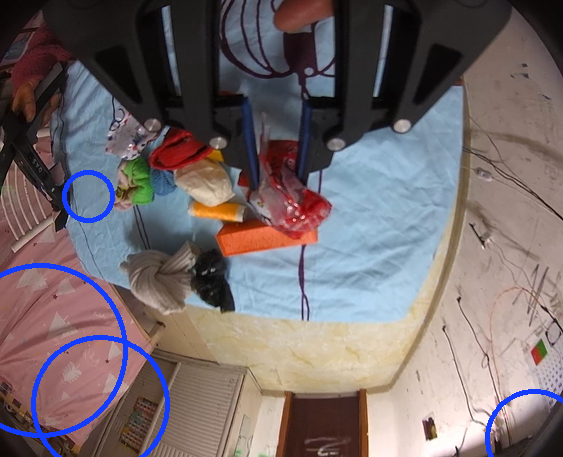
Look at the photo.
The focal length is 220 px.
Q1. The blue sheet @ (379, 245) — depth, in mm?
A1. 199mm

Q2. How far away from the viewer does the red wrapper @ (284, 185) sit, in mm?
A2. 103mm

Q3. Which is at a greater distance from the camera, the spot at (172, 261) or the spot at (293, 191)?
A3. the spot at (172, 261)

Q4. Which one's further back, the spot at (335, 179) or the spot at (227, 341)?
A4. the spot at (227, 341)

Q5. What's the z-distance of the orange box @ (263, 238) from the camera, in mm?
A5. 190mm

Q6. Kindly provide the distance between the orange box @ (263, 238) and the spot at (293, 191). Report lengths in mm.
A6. 92mm

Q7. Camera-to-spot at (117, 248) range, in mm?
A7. 263mm

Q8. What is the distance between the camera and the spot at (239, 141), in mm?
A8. 79mm

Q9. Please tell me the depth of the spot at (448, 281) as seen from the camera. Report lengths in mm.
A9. 943mm

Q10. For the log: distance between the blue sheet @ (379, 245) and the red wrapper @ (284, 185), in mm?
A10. 141mm

